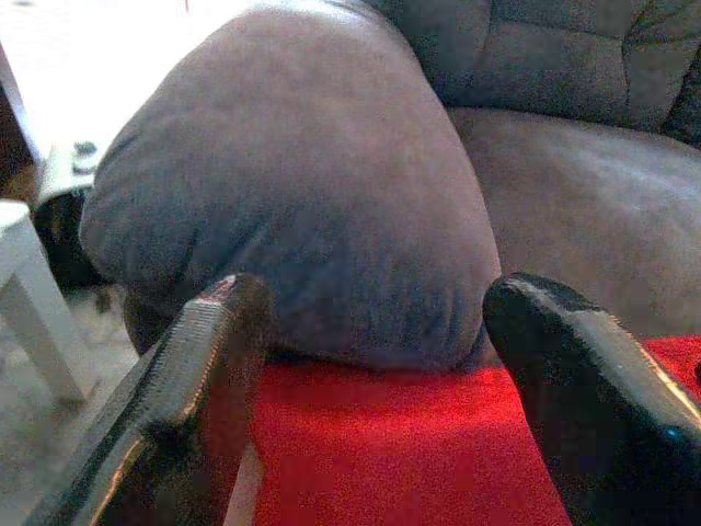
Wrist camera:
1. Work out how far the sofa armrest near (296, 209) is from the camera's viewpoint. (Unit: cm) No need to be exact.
22 centimeters
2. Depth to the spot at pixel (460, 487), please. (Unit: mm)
230 millimeters
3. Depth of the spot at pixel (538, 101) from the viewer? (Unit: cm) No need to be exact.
69 centimeters
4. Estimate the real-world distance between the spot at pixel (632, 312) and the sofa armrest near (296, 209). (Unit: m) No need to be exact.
0.32 meters
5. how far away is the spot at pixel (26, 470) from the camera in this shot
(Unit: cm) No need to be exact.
60 centimeters
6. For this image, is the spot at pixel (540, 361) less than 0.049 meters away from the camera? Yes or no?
no
